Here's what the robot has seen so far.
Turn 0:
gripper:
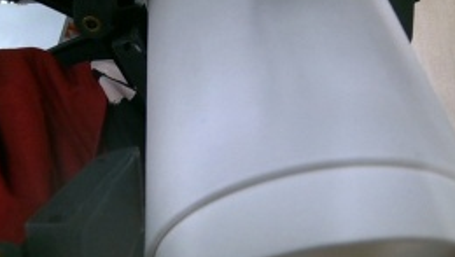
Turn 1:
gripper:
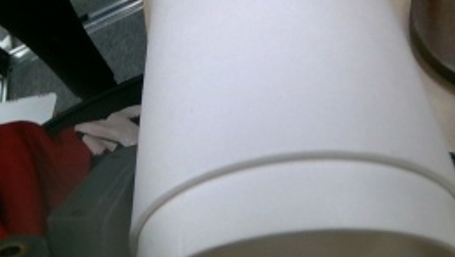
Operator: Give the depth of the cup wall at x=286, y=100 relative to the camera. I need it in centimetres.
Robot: 5.3 cm
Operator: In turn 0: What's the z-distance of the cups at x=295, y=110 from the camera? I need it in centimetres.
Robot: 5.4 cm
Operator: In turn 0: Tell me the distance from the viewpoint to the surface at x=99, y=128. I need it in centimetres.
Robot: 30.2 cm
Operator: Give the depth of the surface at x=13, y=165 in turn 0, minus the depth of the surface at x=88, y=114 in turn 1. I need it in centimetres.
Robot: -23.8 cm
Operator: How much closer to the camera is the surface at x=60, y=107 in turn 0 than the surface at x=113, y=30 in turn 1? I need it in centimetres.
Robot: 99.6 cm
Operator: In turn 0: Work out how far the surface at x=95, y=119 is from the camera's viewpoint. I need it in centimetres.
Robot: 30.4 cm
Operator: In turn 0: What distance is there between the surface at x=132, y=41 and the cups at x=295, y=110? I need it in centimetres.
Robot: 7.4 cm
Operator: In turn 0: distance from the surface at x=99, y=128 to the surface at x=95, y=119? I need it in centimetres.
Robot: 0.8 cm
